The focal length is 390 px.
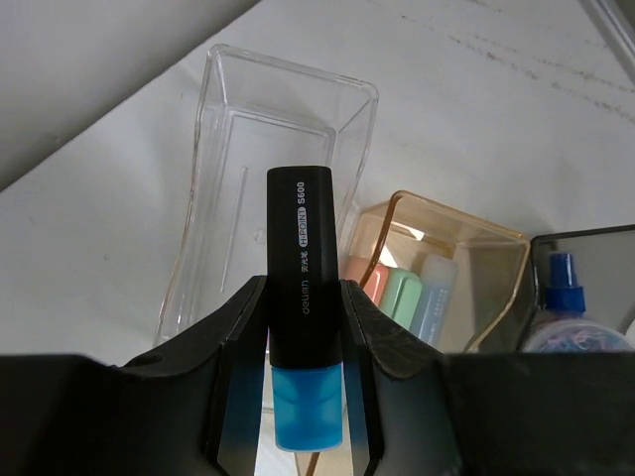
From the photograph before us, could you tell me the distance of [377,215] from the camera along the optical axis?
0.806 ft

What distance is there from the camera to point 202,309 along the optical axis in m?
0.231

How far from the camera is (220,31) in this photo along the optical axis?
23.2cm

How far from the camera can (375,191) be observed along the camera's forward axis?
251mm

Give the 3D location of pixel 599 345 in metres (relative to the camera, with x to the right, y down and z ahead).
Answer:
(0.148, 0.054, 0.203)

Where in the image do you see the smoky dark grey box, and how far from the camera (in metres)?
(590, 258), 0.245 metres

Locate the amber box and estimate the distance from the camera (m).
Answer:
[466, 249], 0.258 m

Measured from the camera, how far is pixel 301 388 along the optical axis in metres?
0.126

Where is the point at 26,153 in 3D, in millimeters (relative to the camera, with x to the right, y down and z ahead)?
(-167, -52, 219)

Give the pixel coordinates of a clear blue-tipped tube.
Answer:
(562, 289)

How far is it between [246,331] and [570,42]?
319 millimetres

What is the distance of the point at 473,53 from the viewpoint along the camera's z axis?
264mm

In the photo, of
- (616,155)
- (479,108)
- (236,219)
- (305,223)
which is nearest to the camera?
(305,223)

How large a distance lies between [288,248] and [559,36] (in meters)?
0.277

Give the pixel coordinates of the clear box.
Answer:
[273, 138]

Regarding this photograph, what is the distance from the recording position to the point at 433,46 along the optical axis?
0.846 feet

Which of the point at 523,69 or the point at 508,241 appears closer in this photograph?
the point at 508,241

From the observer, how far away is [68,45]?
0.215m

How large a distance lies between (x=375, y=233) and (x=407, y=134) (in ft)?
0.226

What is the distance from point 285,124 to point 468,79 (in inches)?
5.15
